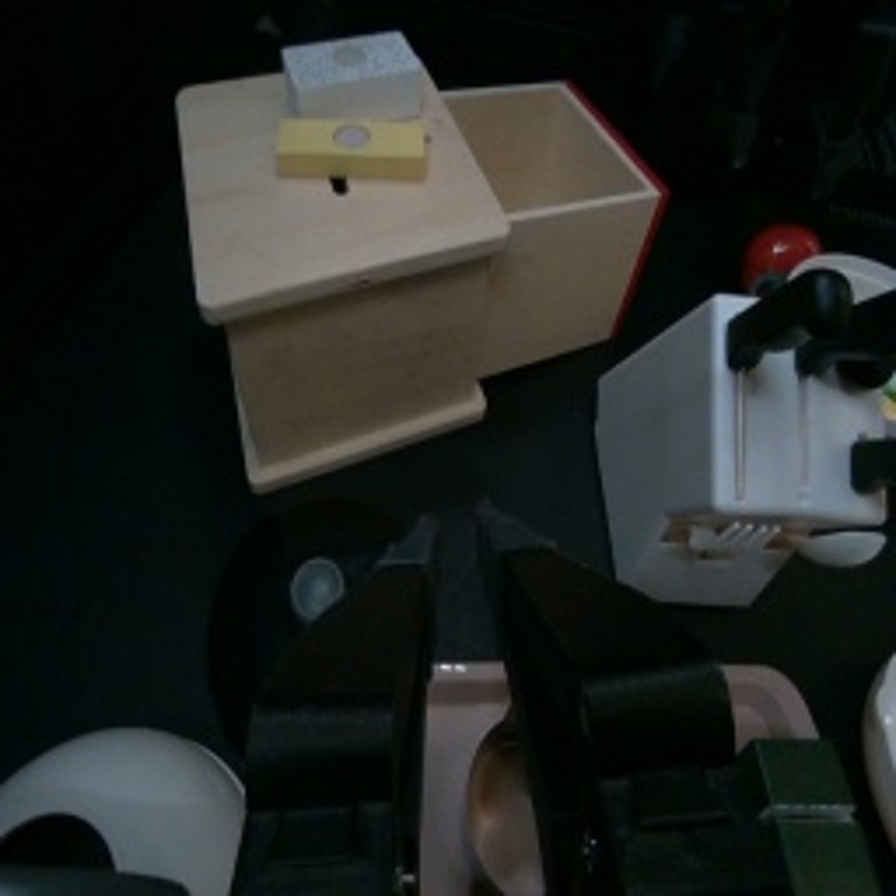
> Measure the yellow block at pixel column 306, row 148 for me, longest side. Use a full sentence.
The span of the yellow block at pixel column 306, row 148 along its longest direction is 0.071 m.
